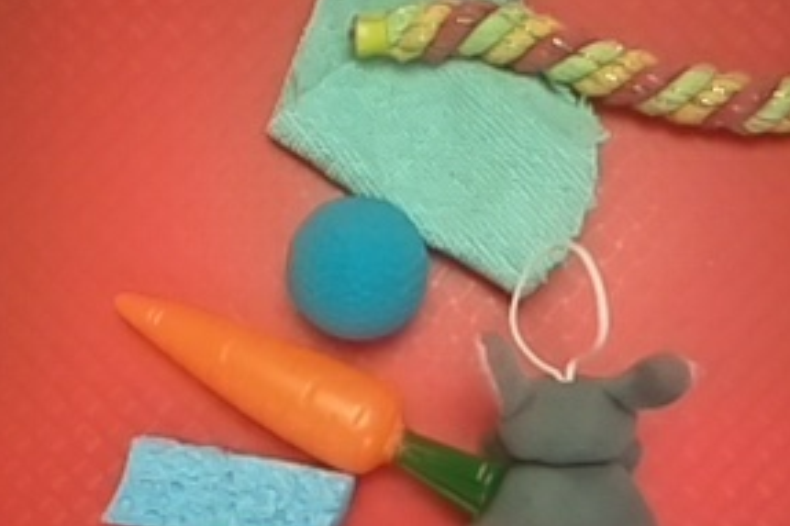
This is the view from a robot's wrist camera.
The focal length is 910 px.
Vertical direction in the photo, the blue sponge to the orange carrot: up.
In image terms, the vertical direction the red tray at <28, 136> must move to reach the blue sponge is down.
The orange carrot is the target; the vertical direction the grey toy bunny needs to travel in the image is up.
Which way the light blue cloth at <439, 136> moves to reach the blue sponge, left or right in the image: left.
With the grey toy bunny as the reference, the red tray at <28, 136> lies to the left in the picture.
Vertical direction in the photo, the light blue cloth at <439, 136> to the blue sponge: down.
Left/right direction to push the red tray at <28, 136> to the orange carrot: right.
